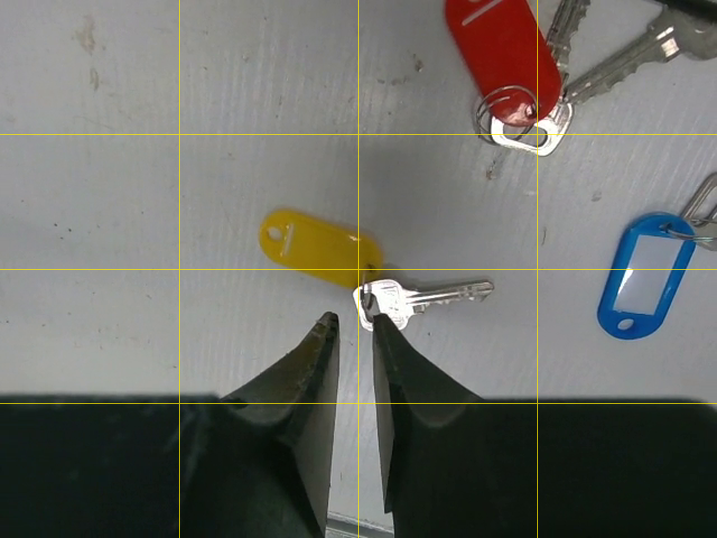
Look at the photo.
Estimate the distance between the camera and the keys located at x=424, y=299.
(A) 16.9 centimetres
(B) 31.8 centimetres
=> (A)
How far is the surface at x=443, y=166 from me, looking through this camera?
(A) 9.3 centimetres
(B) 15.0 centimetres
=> (B)
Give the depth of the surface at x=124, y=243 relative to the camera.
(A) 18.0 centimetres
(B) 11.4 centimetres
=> (A)
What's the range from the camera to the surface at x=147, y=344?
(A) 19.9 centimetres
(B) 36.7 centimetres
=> (A)
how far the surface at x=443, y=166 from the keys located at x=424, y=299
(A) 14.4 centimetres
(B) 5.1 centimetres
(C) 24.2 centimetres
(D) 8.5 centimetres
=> (B)
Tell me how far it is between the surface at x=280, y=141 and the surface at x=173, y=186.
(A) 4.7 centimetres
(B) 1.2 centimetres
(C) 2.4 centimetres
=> (A)
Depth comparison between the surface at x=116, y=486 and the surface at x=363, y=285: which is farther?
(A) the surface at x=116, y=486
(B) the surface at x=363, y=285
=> (B)
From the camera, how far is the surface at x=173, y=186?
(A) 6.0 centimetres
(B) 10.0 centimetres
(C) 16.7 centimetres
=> (C)
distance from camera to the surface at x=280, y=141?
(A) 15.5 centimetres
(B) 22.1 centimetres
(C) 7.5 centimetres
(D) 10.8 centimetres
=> (A)
